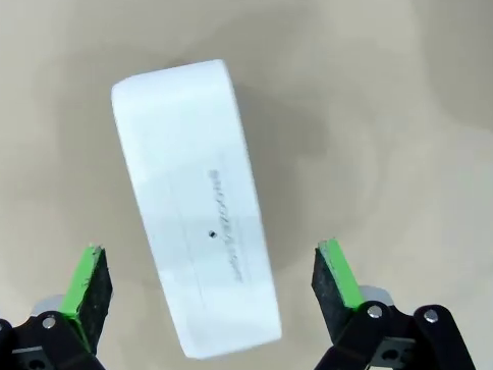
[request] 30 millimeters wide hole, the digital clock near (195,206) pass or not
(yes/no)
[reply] No
